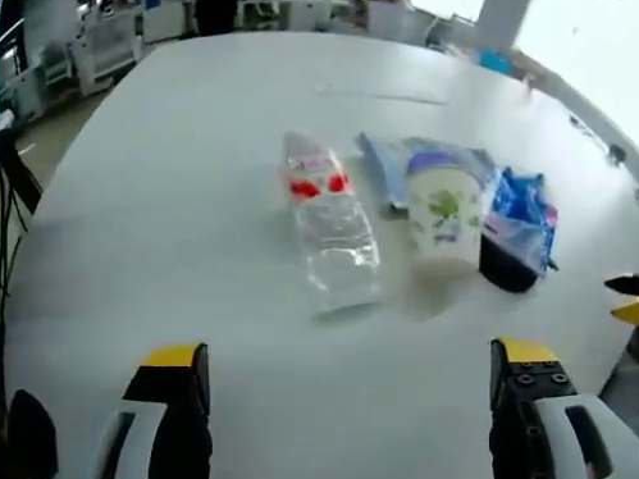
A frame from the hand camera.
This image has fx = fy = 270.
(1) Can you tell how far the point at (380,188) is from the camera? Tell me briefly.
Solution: The point at (380,188) has a depth from the camera of 28.4 cm.
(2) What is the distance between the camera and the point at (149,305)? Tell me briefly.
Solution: Looking through the camera, the point at (149,305) is about 18.0 cm away.
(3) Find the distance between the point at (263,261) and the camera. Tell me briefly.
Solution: Along the camera's viewing axis, the point at (263,261) is 21.7 cm out.
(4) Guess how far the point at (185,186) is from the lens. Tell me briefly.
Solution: Along the camera's viewing axis, the point at (185,186) is 25.7 cm out.
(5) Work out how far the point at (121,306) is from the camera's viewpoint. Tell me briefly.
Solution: The point at (121,306) appears at a camera distance of 17.4 cm.
